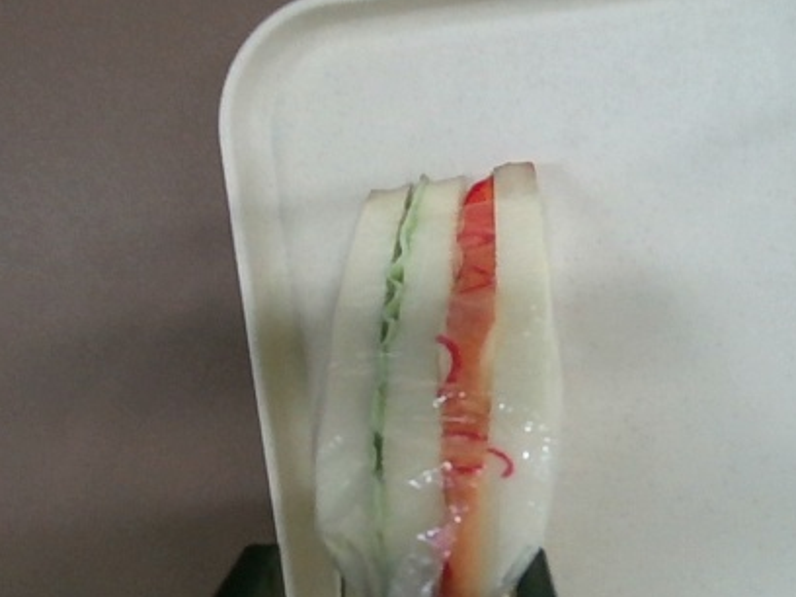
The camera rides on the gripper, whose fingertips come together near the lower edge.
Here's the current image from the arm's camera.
| sideways alignment to the sandwich | 0.4 inches right |
| the sandwich height off gripper centerline, wrist view | 1.3 inches up |
